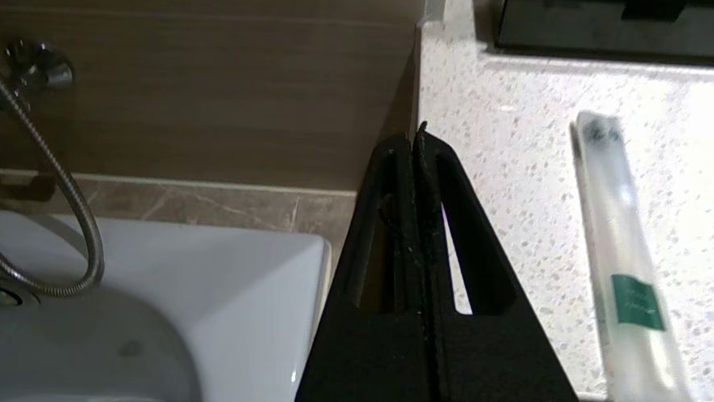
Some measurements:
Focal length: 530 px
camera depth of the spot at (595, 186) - 33 cm
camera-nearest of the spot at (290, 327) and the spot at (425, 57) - the spot at (425, 57)
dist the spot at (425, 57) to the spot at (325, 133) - 18 cm
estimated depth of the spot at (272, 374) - 51 cm
